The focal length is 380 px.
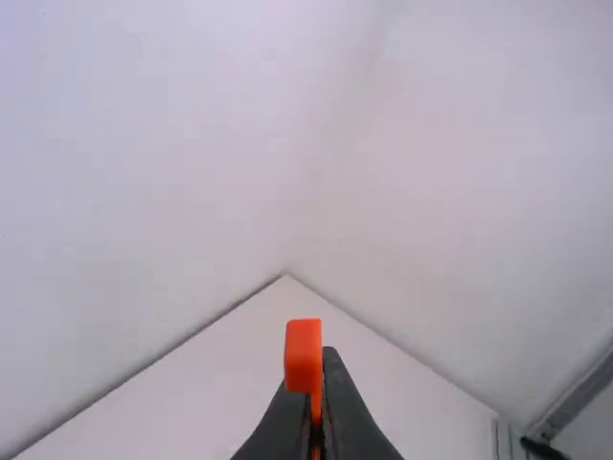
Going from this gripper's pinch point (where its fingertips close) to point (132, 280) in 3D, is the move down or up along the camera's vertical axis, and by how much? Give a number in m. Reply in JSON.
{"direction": "down", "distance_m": 0.033}

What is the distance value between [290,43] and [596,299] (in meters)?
0.843

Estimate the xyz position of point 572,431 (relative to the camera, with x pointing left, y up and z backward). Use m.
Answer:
(-0.609, -0.469, -0.877)

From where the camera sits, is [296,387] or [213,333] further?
[213,333]

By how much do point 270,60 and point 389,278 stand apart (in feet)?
2.165

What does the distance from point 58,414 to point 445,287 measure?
33.12 inches

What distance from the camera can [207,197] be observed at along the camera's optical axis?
0.606 m

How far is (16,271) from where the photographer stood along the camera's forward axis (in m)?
0.371

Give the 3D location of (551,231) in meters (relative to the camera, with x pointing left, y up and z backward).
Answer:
(-0.535, 0.005, -0.839)

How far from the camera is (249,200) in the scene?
0.733 meters

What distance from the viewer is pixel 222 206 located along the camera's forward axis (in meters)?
0.657

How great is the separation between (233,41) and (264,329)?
62.7 cm

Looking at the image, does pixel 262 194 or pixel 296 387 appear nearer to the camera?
pixel 296 387

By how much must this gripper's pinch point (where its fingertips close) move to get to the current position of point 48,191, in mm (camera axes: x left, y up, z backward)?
(259, 76, -265)

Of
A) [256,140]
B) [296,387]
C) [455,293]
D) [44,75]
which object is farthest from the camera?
[455,293]

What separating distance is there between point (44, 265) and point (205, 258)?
30.4cm

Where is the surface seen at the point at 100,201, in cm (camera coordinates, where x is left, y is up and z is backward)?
(24.4, 3.6, -42.2)

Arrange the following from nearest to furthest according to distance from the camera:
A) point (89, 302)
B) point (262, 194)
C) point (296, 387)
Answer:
point (296, 387) → point (89, 302) → point (262, 194)

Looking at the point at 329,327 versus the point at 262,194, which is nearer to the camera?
the point at 262,194

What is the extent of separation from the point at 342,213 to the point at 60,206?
743 mm

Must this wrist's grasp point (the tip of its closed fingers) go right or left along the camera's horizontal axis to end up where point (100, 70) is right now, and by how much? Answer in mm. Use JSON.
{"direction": "left", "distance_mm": 204}

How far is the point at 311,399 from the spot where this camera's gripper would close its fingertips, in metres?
0.025

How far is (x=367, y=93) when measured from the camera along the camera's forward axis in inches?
37.01

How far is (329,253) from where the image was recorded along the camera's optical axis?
42.70 inches

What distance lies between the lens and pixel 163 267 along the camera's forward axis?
592mm

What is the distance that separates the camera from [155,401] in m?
0.623

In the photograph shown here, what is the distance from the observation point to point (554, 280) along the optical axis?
2.817 feet
